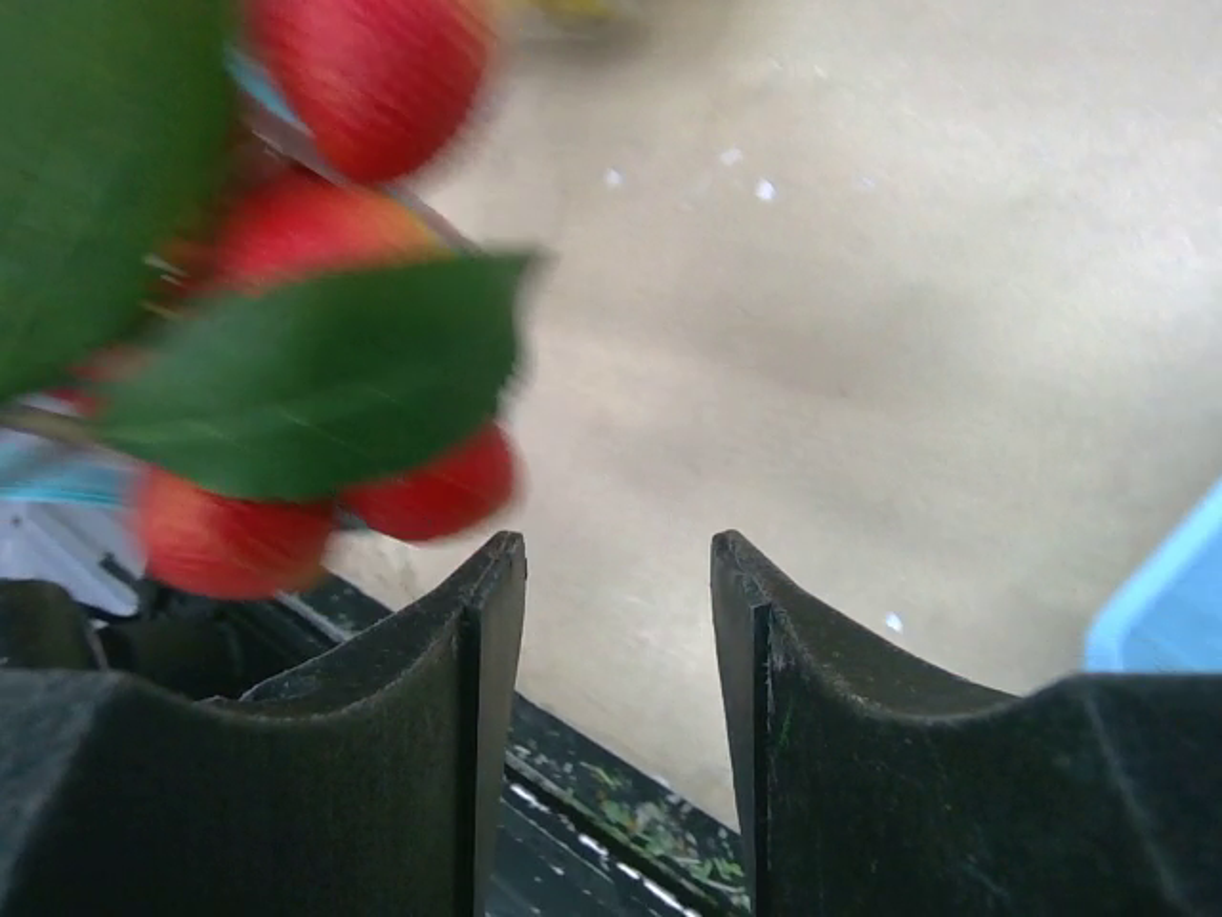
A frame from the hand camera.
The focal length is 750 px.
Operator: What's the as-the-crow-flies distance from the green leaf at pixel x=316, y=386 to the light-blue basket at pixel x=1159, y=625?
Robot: distance from the green leaf at pixel x=316, y=386 to the light-blue basket at pixel x=1159, y=625 is roughly 167 millimeters
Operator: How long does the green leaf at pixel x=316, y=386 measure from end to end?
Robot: The physical length of the green leaf at pixel x=316, y=386 comes to roughly 63 millimeters.
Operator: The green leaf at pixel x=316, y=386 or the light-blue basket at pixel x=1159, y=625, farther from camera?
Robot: Comparing how far the green leaf at pixel x=316, y=386 and the light-blue basket at pixel x=1159, y=625 are from the camera, the farther is the light-blue basket.
